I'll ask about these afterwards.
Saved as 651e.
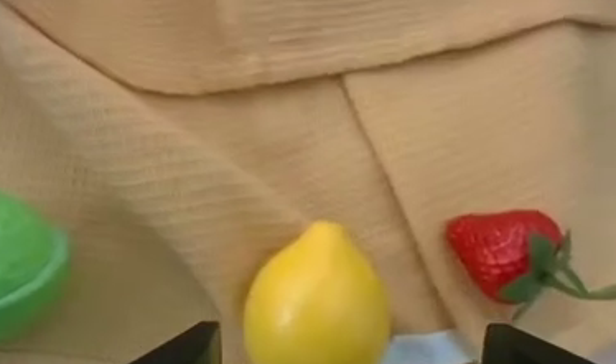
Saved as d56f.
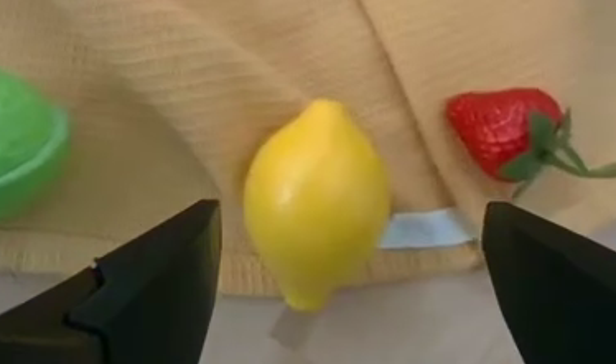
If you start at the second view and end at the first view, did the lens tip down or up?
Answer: Up
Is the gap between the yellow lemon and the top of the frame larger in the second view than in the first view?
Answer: No
